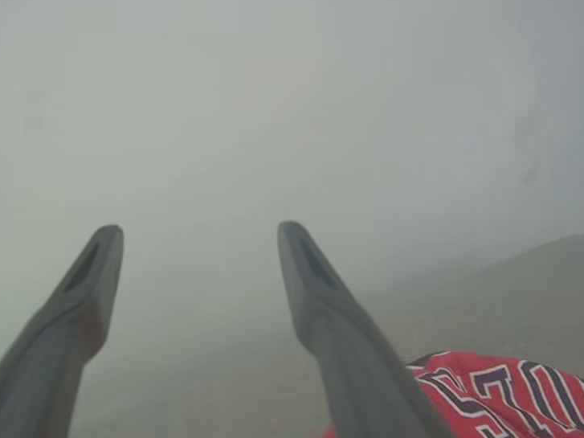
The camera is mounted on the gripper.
the spot at pixel x=272, y=411 camera range = 33.6cm
farther from viewpoint the spot at pixel x=126, y=306 vs the spot at pixel x=354, y=220 = the spot at pixel x=354, y=220
depth of the spot at pixel x=186, y=251 = 48.8cm
sensor-to-spot at pixel x=283, y=99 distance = 47.7cm
est. distance the spot at pixel x=272, y=411 to the spot at pixel x=186, y=251 = 22.7cm
closer one (the spot at pixel x=101, y=200, the spot at pixel x=193, y=427) = the spot at pixel x=193, y=427
measured distance the spot at pixel x=193, y=427 to the spot at pixel x=283, y=99 = 36.3cm
